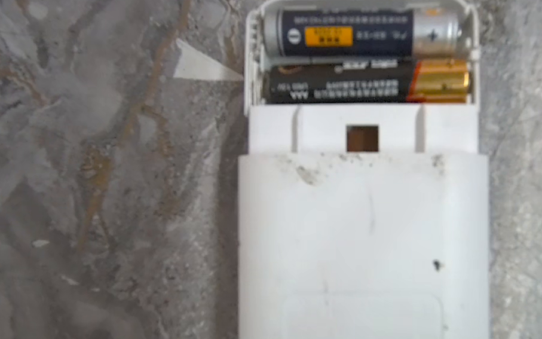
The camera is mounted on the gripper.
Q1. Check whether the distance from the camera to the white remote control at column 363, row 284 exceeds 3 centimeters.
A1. Yes.

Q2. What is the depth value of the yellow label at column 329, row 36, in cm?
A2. 9.0

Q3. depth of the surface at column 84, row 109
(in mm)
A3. 124

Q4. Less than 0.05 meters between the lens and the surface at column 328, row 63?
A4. No.

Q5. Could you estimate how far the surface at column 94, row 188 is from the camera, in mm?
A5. 122

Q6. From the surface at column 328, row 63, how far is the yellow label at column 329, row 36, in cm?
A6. 0.5

